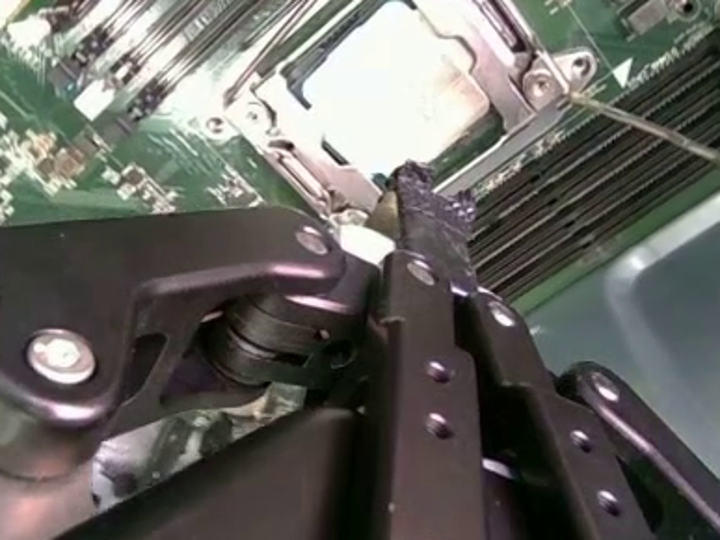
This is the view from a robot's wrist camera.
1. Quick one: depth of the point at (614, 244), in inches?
Around 9.6 in
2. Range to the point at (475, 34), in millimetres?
Around 203 mm
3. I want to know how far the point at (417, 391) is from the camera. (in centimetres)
Around 8.6 cm
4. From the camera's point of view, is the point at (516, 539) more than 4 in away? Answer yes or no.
No
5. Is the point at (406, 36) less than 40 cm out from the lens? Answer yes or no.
Yes
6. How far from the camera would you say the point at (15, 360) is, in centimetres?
Around 6.7 cm
